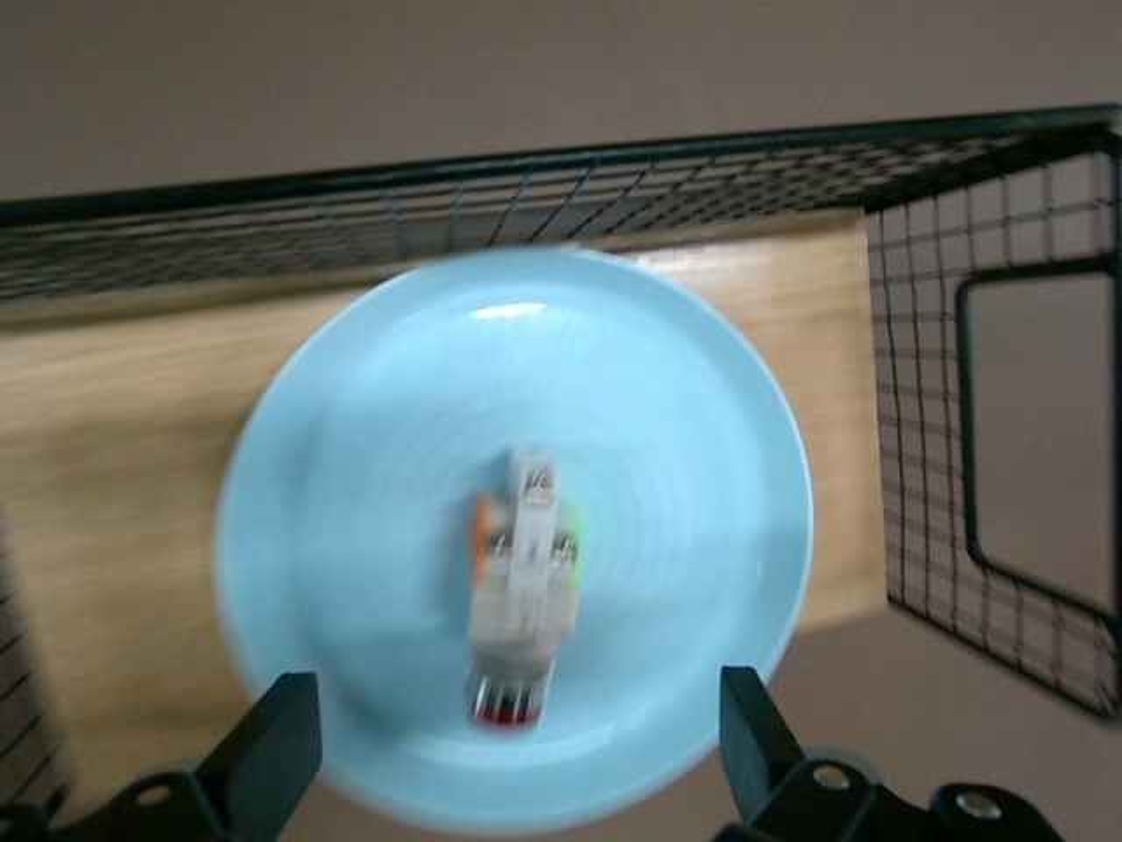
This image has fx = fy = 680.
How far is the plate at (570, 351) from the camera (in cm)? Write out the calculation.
Real size ≈ 19.2 cm
Edge pixels: (331, 322), (704, 755)
Size in the image = √((704 - 331)² + (755 - 322)²) = 572 px
Depth = focal length × real size / size in the image = 680 × 19.2 / 572 = 22.8 cm
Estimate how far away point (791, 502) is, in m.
0.247
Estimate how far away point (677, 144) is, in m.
0.143
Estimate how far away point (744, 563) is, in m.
0.255
